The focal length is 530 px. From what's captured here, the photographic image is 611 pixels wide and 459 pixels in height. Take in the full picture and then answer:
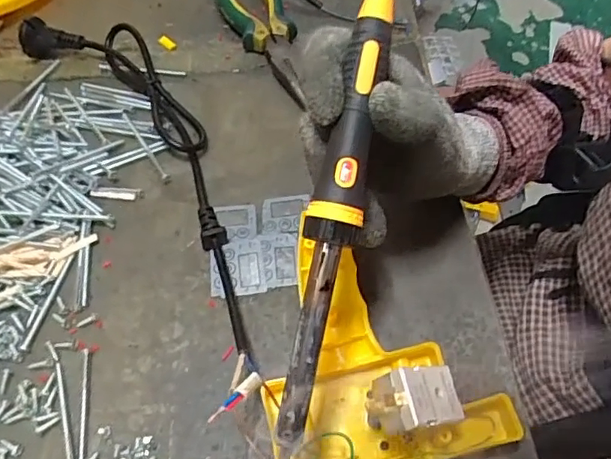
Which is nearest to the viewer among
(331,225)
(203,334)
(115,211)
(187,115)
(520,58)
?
(331,225)

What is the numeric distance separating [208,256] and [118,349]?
78 millimetres

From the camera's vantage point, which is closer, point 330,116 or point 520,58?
point 330,116

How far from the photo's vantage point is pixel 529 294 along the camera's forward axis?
46.6 cm

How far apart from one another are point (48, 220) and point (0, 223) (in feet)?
0.110

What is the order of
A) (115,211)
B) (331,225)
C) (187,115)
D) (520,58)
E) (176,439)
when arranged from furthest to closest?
1. (520,58)
2. (187,115)
3. (115,211)
4. (176,439)
5. (331,225)

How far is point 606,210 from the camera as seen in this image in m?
0.344

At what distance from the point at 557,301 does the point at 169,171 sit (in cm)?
34.1

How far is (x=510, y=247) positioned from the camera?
548mm

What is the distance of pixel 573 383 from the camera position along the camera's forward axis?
393 mm

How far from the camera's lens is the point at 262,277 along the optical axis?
1.136 feet

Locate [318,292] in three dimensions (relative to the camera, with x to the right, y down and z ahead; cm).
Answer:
(0.6, 2.7, 22.7)

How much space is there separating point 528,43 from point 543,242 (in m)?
1.180

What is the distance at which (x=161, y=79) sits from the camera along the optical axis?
43.6 cm

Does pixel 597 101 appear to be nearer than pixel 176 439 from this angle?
No

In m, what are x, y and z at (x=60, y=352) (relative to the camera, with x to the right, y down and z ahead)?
(-0.144, 0.072, 0.324)

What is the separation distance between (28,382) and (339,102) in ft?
0.784

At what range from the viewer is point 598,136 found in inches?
15.57

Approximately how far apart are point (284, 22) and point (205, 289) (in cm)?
24.1

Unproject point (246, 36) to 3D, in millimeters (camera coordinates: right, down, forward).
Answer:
(-50, -163, 445)

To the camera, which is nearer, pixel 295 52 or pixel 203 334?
pixel 203 334

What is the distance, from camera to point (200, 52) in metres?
0.458

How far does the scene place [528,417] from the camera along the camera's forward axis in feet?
1.418
